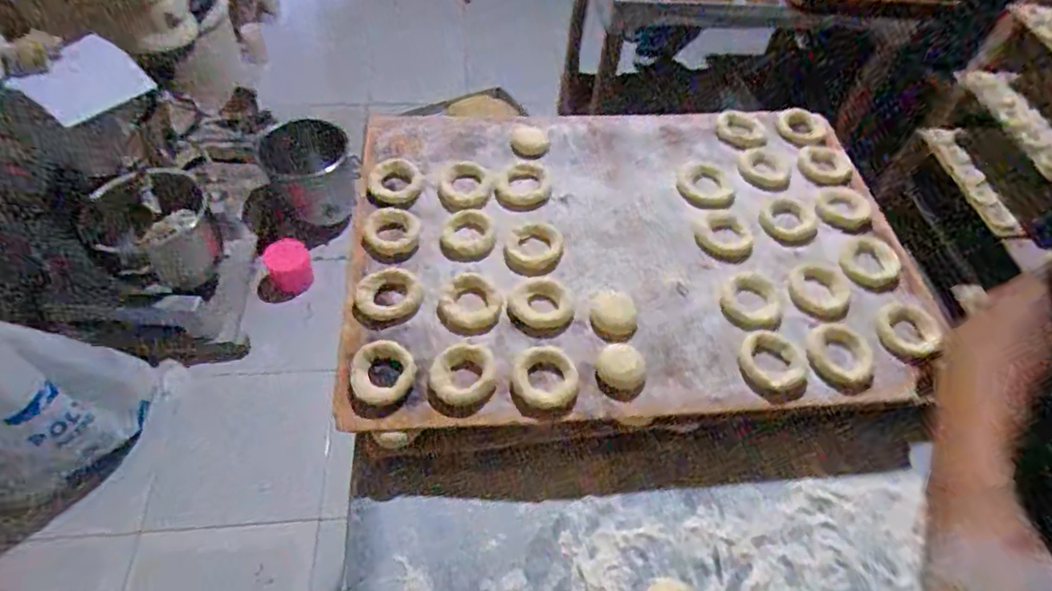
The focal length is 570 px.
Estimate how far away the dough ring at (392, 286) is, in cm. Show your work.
Opposite edges: (353, 296), (423, 296)
Physical size ≈ 6.8 cm
Size in the image = 423 - 353 = 70 px
Distance from the camera = focal length · physical size / size in the image = 570 · 6.8 / 70 = 55.4 cm
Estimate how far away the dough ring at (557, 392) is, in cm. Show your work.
Opposite edges: (510, 378), (578, 378)
Physical size ≈ 6.2 cm
Size in the image = 578 - 510 = 68 px
Distance from the camera = focal length · physical size / size in the image = 570 · 6.2 / 68 = 52.0 cm
